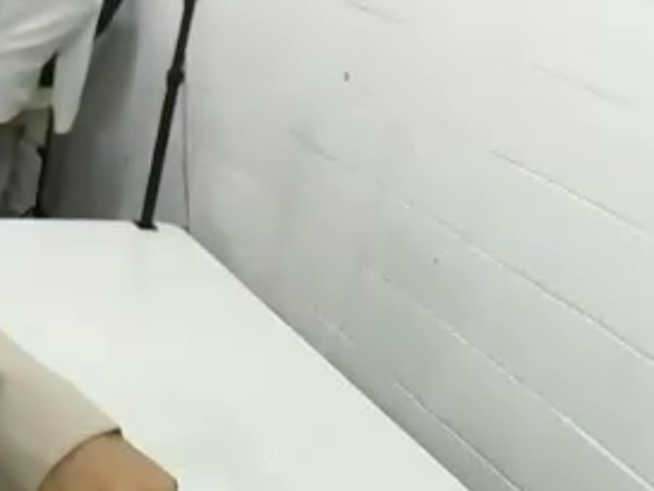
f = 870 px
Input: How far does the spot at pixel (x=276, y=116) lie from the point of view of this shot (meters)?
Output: The distance from the camera to the spot at pixel (x=276, y=116) is 2.46 m.
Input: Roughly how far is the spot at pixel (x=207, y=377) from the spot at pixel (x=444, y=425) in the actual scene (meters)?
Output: The distance from the spot at pixel (x=207, y=377) to the spot at pixel (x=444, y=425) is 0.81 m.
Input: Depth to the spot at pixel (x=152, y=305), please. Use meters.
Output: The z-distance from the camera to the spot at pixel (x=152, y=305) is 1.38 m.
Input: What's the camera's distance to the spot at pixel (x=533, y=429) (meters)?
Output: The camera sees the spot at pixel (x=533, y=429) at a depth of 1.69 m.
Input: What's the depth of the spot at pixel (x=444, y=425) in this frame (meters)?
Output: The spot at pixel (x=444, y=425) has a depth from the camera of 1.90 m.
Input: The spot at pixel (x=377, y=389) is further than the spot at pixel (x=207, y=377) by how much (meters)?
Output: Along the optical axis, the spot at pixel (x=377, y=389) is offset behind the spot at pixel (x=207, y=377) by 0.84 m.
